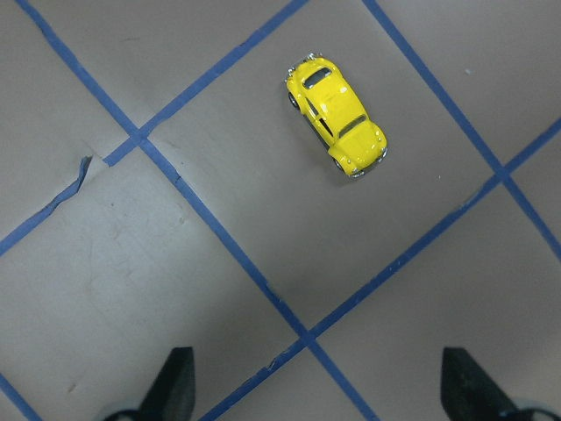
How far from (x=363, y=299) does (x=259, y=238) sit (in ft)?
0.377

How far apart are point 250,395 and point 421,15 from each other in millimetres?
390

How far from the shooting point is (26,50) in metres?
0.357

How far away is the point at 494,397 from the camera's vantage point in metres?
0.111

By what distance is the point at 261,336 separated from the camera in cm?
38.1

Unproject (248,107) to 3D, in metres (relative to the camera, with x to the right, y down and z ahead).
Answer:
(-0.033, -0.094, 0.371)

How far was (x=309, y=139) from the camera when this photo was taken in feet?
1.232

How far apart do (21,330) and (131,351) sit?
0.333ft

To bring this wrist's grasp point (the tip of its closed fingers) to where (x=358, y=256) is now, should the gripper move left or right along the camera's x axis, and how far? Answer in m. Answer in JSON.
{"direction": "right", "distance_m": 0.058}

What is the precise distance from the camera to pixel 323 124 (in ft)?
1.156

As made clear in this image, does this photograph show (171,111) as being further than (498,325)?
No

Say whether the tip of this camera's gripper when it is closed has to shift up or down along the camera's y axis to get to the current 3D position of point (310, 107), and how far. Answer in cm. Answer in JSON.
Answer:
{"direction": "up", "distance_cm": 14.7}

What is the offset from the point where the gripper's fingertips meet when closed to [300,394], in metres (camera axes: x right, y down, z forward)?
(0.003, 0.117, 0.225)

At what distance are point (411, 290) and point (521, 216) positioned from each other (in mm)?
128

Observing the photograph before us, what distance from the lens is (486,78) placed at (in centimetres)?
38.1

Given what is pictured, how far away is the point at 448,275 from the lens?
388 millimetres

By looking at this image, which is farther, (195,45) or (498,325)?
(498,325)

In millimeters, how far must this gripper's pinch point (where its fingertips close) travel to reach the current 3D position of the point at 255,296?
223

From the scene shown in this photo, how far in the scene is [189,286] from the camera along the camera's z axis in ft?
1.231

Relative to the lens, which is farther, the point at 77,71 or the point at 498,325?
the point at 498,325

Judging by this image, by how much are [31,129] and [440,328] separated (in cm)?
42.0

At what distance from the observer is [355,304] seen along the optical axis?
0.384 m

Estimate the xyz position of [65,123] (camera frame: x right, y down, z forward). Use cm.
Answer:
(-19.6, -7.7, 36.2)

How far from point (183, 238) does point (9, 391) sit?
0.214 meters

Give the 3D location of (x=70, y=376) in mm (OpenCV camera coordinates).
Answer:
(-198, 154, 373)
